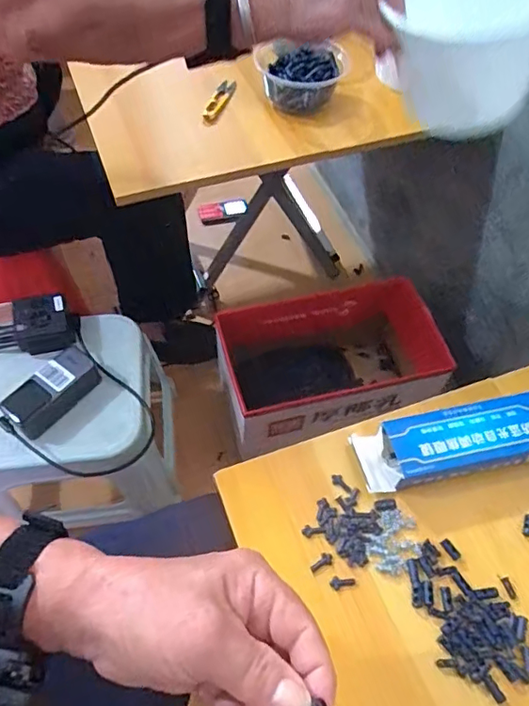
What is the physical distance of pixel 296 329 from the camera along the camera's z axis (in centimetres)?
102.7

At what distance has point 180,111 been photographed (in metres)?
0.67

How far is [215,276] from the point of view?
1190 mm

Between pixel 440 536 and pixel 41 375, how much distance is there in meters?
0.57

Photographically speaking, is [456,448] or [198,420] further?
[198,420]

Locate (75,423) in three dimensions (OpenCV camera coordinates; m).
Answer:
(-0.272, 0.101, 0.765)

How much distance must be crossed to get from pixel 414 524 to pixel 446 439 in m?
0.08

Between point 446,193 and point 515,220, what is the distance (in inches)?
18.99

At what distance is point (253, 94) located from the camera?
0.81 meters

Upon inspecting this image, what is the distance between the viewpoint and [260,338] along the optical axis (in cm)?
102.8

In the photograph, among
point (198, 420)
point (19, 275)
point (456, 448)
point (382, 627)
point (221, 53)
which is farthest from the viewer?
point (198, 420)

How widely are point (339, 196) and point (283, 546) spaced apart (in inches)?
42.41

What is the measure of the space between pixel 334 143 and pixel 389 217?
65.1 centimetres

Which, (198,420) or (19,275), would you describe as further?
(198,420)

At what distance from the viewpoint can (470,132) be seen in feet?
1.90

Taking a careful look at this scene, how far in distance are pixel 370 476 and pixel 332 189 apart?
3.309 feet

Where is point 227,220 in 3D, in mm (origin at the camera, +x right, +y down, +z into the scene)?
(-97, -347, 1390)

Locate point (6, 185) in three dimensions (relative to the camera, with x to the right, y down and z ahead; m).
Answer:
(-0.404, -0.261, 0.829)

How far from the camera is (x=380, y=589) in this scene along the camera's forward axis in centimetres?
42.6

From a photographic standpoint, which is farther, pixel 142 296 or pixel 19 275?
pixel 142 296

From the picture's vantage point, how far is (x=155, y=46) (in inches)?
20.98

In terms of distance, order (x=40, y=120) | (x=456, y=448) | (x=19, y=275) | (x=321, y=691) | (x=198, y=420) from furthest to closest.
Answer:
(x=198, y=420) → (x=19, y=275) → (x=40, y=120) → (x=456, y=448) → (x=321, y=691)

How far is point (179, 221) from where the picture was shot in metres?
0.96
